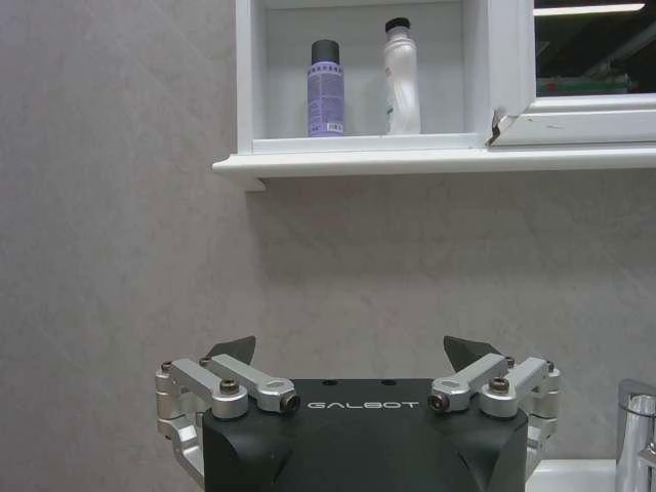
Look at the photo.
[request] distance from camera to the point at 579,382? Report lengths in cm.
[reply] 53.0 cm
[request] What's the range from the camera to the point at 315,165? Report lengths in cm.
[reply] 42.4 cm
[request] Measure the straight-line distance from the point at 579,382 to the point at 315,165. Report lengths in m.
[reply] 0.450 m
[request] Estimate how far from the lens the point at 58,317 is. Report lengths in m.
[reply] 0.570 m
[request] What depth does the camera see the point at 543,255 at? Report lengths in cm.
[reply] 53.2 cm
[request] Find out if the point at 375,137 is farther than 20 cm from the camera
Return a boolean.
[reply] True
